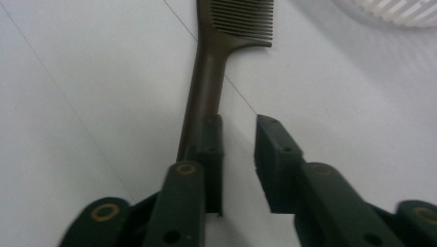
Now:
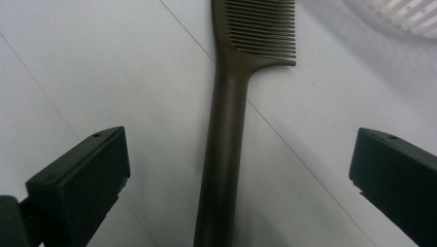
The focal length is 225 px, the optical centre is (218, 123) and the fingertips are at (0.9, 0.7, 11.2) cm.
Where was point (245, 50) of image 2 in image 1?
[226, 32]
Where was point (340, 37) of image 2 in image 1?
[317, 23]
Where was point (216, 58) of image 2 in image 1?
[199, 37]
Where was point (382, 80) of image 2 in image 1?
[354, 64]
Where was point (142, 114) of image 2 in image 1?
[130, 88]
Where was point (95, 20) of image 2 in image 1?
[92, 1]
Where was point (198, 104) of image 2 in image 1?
[181, 80]
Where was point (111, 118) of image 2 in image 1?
[103, 91]
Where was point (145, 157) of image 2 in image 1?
[132, 127]
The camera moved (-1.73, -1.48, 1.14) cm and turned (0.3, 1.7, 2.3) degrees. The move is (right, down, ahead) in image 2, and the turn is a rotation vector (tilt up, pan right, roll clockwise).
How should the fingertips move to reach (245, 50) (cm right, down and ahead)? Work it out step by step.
Same point in image 1: (226, 32)
Lens distortion: small
With the camera's turn undone = (226, 32) rotated by (-0.3, -1.7, -2.3) degrees = (216, 33)
Disparity in x = 216 − 245 = -29 px
Pixels from centre = 216 − 218 = -2 px
Depth = (focal length × move right − pixels from centre × move ahead) / disparity = (225 × (-1.73) − (-2) × 1.14) / (-29) = (-389.25 − (-2.28)) / (-29) = -386.97 / (-29) = 13.3 cm
Right of the camera = (x − centre x) × depth / focal length = (245 − 218) × 13.3 / 225 = 1.6 cm
Down from the camera = (y − centre y) × depth / focal length = (50 − 123) × 13.3 / 225 = -4.3 cm
From the fingertips = (right, down, depth) − fingertips = (1.6, -4.3, 13.3) − (0.9, 0.7, 11.2) = (0.7, -5.0, 2.1) cm
Between the fingers? no
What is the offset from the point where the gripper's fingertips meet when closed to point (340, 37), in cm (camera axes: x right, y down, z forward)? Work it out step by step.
Same point in image 1: (317, 23)
Lens distortion: small
With the camera's turn undone = (317, 23) rotated by (-0.3, -1.7, -2.3) degrees = (305, 22)
Disparity in x = 305 − 340 = -35 px
Pixels from centre = 305 − 218 = 87 px
Depth = (focal length × move right − pixels from centre × move ahead) / disparity = (225 × (-1.73) − 87 × 1.14) / (-35) = (-389.25 − 99.18) / (-35) = -488.43 / (-35) = 14.0 cm
Right of the camera ≈ 7.8 cm
Down from the camera ≈ -5.4 cm
From the fingertips = (right, down, depth) − fingertips = (7.8, -5.4, 14.0) − (0.9, 0.7, 11.2) = (6.9, -6.1, 2.8) cm
Between the fingers? no
